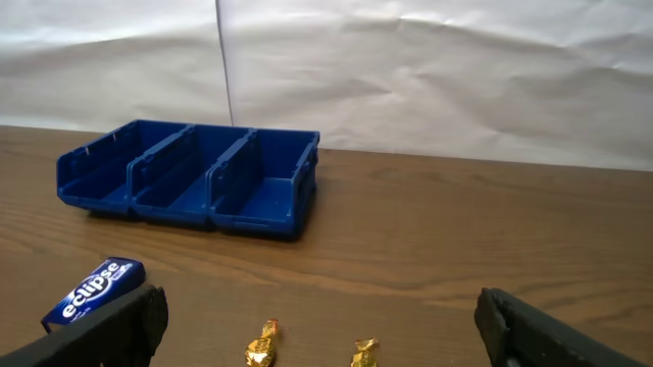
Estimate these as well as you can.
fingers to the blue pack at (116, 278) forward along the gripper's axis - 15 cm
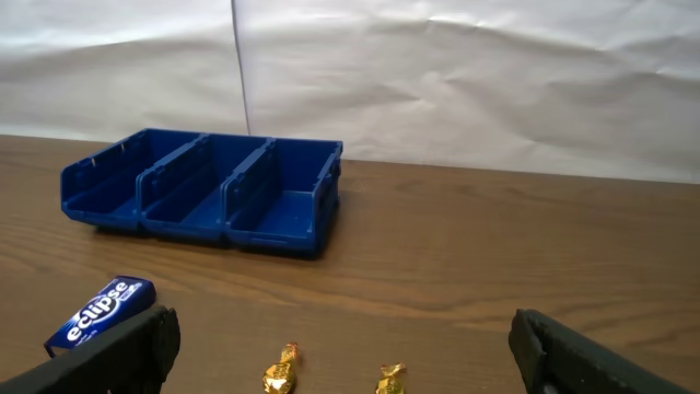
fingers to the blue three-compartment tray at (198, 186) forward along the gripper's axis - 35 cm
